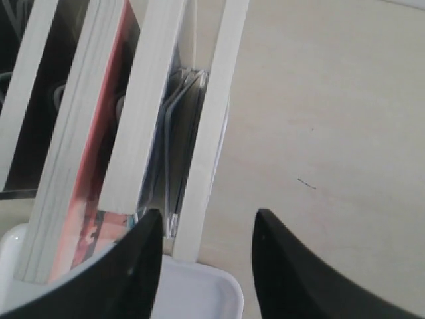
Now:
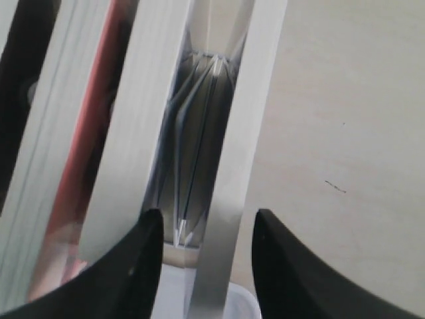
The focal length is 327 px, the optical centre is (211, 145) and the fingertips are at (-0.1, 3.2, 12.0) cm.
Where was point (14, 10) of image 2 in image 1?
[49, 30]
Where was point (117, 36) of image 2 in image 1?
[121, 54]
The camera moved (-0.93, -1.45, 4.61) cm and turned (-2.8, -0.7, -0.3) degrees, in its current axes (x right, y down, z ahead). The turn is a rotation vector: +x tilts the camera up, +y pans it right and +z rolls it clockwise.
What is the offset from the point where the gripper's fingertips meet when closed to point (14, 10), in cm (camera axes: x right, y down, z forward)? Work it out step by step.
Same point in image 1: (49, 30)
Lens distortion: small
Corrected for the turn = (49, 30) rotated by (2.8, 0.7, 0.3) degrees = (52, 12)
Shift in x = 52 - 14 = 38 px
Pixels from centre = 52 - 211 = -159 px
Depth = (focal length * move right - pixels from centre * move ahead) / shift = (327 * (-0.93) - (-159) * 4.61) / 38 = (-304.11 - (-732.99)) / 38 = 428.88 / 38 = 11.3 cm
Right of the camera = (x - centre x) * depth / focal length = (14 - 211) * 11.3 / 327 = -6.8 cm
Down from the camera = (y - centre y) * depth / focal length = (10 - 145) * 11.3 / 327 = -4.7 cm
From the fingertips = (right, down, depth) - fingertips = (-6.8, -4.7, 11.3) - (-0.1, 3.2, 12.0) = (-6.7, -7.9, -0.7) cm
Between the fingers? no
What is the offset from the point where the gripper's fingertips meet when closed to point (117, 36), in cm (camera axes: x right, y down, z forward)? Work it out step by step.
Same point in image 1: (121, 54)
Lens distortion: small
Corrected for the turn = (121, 54) rotated by (2.8, 0.7, 0.3) degrees = (124, 36)
Shift in x = 124 - 117 = 7 px, too small to triangulate
Depth by eye ~ 12.7 cm
Right of the camera = (x - centre x) * depth / focal length = (117 - 211) * 12.7 / 327 = -3.7 cm
Down from the camera = (y - centre y) * depth / focal length = (36 - 145) * 12.7 / 327 = -4.2 cm
From the fingertips = (right, down, depth) - fingertips = (-3.7, -4.2, 12.7) - (-0.1, 3.2, 12.0) = (-3.6, -7.4, 0.7) cm
Between the fingers? no
